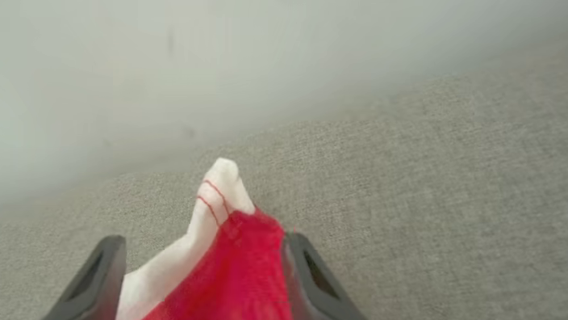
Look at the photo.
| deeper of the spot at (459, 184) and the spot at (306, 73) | spot at (306, 73) |
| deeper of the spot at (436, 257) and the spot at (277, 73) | spot at (277, 73) |
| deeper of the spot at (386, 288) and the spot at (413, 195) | spot at (413, 195) |
